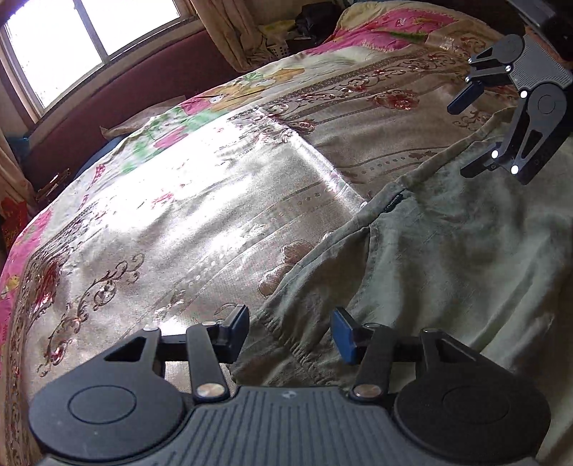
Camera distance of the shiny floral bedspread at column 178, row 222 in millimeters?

310

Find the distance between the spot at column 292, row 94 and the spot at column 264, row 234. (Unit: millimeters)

399

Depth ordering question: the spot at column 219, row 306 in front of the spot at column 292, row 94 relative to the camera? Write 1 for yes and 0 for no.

1

